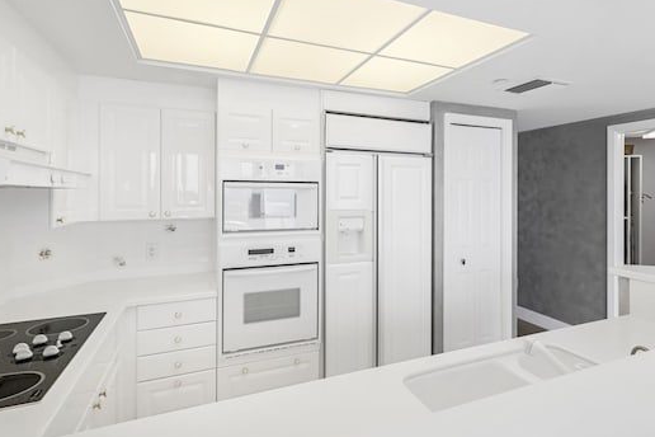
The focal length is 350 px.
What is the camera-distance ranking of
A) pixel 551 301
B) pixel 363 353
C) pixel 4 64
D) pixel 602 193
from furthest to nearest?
pixel 551 301
pixel 602 193
pixel 363 353
pixel 4 64

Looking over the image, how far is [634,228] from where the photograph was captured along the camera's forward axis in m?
3.68

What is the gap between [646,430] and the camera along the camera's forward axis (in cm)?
55

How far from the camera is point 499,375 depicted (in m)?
1.30

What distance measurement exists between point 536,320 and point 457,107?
2.92 m

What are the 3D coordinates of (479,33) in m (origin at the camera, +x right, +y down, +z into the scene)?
(0.77, -0.93, 1.66)

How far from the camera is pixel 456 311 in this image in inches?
118

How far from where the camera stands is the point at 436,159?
9.31ft

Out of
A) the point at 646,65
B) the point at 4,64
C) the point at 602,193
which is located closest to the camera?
the point at 4,64

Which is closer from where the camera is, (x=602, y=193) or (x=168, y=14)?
(x=168, y=14)

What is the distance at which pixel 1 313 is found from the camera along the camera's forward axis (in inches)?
79.6

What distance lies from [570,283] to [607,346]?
2.79 metres

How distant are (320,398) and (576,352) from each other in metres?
1.07

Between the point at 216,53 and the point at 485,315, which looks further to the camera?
the point at 485,315

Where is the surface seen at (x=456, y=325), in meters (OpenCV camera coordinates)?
(1.12, 0.91, 3.00)

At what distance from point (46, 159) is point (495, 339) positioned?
348 cm

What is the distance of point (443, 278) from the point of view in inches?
115

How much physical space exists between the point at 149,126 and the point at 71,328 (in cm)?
133

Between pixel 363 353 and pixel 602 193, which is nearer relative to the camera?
pixel 363 353

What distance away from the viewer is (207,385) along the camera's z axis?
95.7 inches

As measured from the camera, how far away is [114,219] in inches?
95.3

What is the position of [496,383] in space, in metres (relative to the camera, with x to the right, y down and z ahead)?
(0.63, 0.60, 1.29)

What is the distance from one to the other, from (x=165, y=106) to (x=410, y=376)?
2.34 m
